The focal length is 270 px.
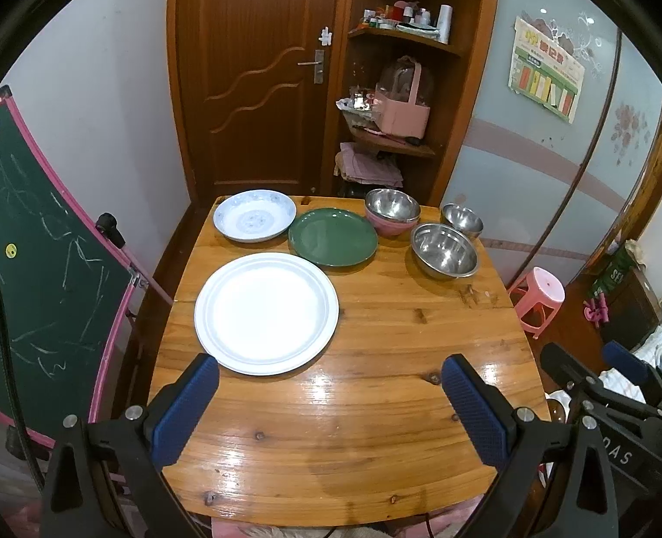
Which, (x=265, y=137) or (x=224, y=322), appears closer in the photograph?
(x=224, y=322)

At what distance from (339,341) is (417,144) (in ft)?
2.735

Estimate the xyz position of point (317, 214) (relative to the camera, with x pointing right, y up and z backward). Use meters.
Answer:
(-0.028, 0.117, -0.574)

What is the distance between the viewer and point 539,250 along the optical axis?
3.967ft

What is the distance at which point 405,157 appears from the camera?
1151 mm

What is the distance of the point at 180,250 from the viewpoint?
1392mm

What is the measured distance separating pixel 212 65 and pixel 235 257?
48.32 inches

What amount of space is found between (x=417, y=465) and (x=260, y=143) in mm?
1572

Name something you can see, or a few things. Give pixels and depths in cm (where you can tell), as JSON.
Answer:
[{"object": "large steel bowl", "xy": [444, 255], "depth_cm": 53.5}, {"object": "wooden table", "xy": [372, 411], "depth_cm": 32.5}, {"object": "small steel bowl", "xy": [462, 220], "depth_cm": 58.9}, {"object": "green plate", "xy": [333, 236], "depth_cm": 54.7}, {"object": "blue-patterned white plate", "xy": [253, 215], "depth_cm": 57.3}, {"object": "green chalkboard", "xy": [38, 264]}]

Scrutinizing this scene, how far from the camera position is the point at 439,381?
36.0cm

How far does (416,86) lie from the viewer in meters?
0.769

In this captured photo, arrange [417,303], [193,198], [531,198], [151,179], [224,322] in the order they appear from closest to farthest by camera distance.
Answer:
[224,322] < [417,303] < [531,198] < [151,179] < [193,198]

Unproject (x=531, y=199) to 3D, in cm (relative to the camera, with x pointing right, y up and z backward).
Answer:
(93.1, 33.4, -95.6)

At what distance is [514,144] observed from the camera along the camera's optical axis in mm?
764

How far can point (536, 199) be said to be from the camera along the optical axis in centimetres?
95.2

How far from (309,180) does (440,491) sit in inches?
63.97

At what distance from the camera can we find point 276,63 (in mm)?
1038

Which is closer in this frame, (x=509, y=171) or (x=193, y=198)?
(x=509, y=171)
